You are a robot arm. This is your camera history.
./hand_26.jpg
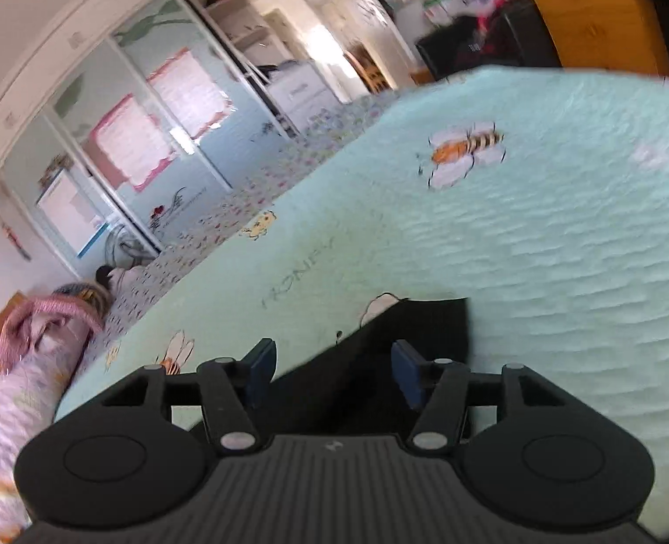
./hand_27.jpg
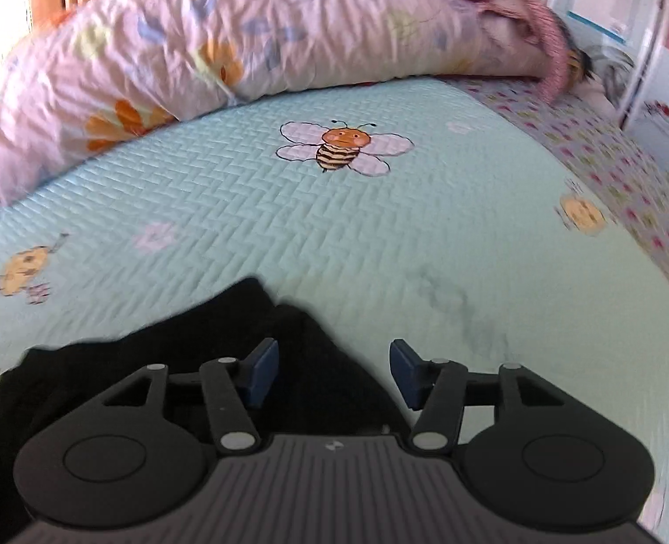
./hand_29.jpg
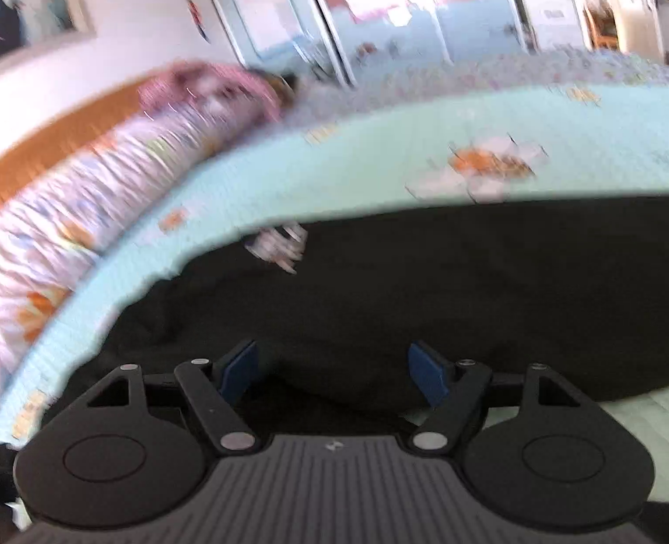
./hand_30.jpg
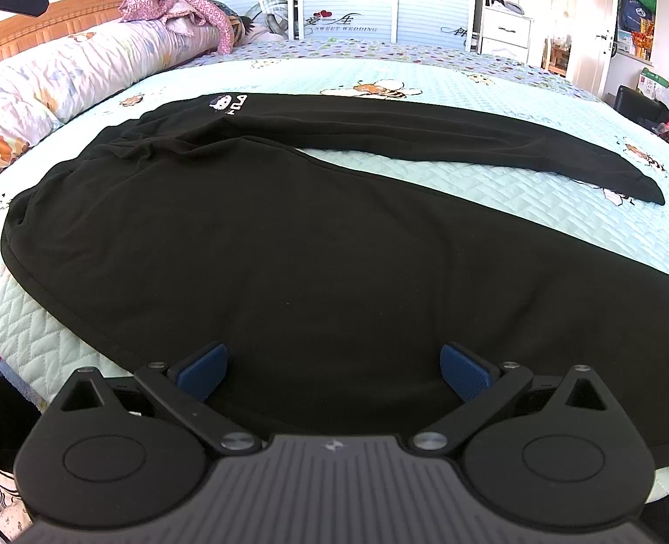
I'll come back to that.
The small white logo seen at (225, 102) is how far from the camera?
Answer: 0.417 m.
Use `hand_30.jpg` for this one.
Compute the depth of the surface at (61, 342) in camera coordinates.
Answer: 0.139 m.
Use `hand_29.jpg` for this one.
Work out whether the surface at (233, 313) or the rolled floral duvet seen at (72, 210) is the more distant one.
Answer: The rolled floral duvet seen at (72, 210).
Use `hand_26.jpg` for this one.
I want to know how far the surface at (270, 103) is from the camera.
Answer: 2.020 m.
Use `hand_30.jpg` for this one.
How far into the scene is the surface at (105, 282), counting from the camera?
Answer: 0.174 m.
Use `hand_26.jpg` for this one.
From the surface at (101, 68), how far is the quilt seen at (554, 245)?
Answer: 2.647 m.
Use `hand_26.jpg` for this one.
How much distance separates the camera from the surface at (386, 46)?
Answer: 2.198 m.
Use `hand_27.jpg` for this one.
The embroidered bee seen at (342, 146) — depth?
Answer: 0.429 m.
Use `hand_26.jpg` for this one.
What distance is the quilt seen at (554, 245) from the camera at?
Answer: 0.196 m.
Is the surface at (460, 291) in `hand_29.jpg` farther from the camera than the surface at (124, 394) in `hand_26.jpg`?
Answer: Yes.
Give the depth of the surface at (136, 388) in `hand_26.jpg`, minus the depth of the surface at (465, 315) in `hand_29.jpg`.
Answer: -0.115 m.
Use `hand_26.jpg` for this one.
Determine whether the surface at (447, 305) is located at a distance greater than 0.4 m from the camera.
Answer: No.
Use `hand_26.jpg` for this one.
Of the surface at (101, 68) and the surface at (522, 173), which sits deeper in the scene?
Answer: The surface at (101, 68).
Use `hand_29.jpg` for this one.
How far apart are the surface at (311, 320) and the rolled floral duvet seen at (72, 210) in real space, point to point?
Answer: 0.686 m.
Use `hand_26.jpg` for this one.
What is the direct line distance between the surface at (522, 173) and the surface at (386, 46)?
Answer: 2.614 m.
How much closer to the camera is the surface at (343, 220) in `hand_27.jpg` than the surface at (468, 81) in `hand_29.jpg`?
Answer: 0.375 m.
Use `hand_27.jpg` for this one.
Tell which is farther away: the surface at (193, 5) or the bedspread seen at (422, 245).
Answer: The surface at (193, 5).
